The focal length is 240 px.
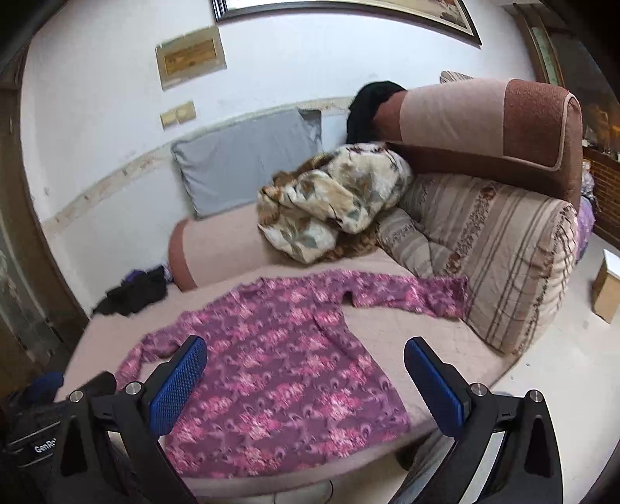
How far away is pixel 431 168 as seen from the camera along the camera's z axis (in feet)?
2.190

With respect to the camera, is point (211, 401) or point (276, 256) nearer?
point (211, 401)

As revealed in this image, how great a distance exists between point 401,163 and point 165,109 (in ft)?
3.582

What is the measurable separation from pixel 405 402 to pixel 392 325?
0.644 feet

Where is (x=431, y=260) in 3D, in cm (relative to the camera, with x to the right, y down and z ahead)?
(35.5, -2.1, 60.9)

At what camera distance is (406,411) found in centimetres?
33.6

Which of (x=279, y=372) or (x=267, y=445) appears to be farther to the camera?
(x=279, y=372)

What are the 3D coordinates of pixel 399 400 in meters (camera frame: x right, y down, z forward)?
(0.166, 0.234, 0.351)

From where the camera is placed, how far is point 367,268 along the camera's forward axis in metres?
0.726

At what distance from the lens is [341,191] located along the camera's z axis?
2.446 ft

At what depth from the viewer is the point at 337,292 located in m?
0.606

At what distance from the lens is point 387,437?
314mm

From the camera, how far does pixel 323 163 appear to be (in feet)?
2.594

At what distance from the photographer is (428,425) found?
1.036 ft

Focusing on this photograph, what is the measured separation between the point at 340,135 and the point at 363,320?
1.006 meters

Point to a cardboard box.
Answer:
(605, 286)

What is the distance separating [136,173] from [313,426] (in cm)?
133.5

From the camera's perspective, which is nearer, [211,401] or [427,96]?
[211,401]
